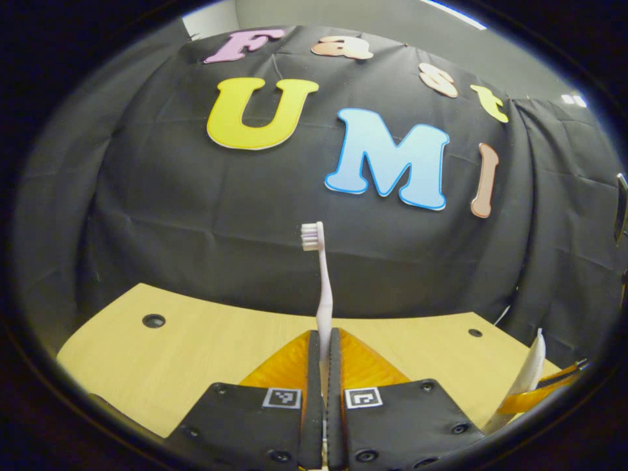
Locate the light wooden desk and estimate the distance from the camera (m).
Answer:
[193, 347], 0.312 m

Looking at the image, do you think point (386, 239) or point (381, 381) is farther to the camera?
point (386, 239)

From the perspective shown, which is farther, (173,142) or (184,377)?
(173,142)

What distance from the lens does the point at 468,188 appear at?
1.920ft

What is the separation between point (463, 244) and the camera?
62.8 centimetres

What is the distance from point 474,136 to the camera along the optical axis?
0.542 metres

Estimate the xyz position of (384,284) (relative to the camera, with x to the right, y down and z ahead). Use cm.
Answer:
(22.2, 17.5, 61.4)

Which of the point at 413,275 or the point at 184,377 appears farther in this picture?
the point at 413,275

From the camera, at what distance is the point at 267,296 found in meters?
0.585

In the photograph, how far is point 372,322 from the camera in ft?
1.620

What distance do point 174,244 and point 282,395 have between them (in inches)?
24.35

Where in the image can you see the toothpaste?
(530, 373)

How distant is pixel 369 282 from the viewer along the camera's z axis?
60.4 centimetres

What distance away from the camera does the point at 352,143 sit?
52.4 cm

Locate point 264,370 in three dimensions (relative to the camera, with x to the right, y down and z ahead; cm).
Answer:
(-2.5, 7.5, 8.1)

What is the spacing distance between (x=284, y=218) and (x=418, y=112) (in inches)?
23.05

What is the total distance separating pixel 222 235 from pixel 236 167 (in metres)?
0.216

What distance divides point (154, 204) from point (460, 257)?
105.3cm

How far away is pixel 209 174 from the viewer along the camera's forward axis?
1.664 ft
